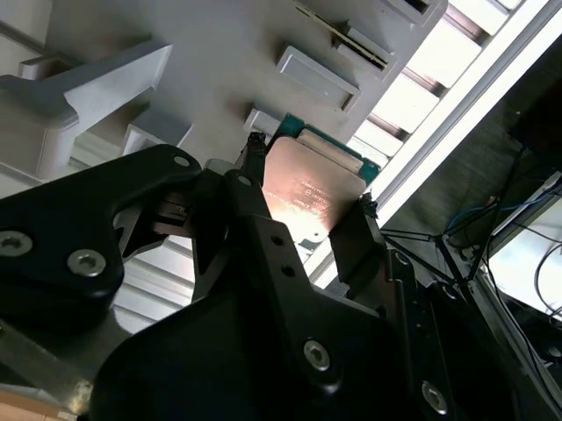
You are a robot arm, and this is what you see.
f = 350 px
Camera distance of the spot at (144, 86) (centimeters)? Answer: Around 22.9 cm
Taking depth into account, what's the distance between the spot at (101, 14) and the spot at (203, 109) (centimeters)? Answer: Around 8.7 cm
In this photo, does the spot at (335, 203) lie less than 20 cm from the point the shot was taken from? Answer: Yes
